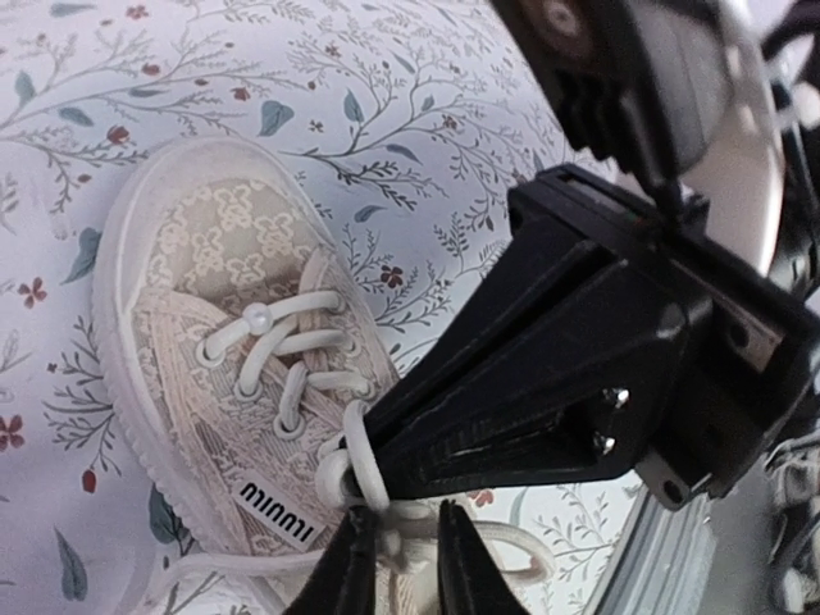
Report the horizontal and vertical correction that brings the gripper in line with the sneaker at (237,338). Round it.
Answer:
left by 5cm, then up by 3cm
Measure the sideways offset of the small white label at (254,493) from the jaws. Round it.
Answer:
left by 4cm
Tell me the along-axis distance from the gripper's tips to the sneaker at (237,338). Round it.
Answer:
4cm
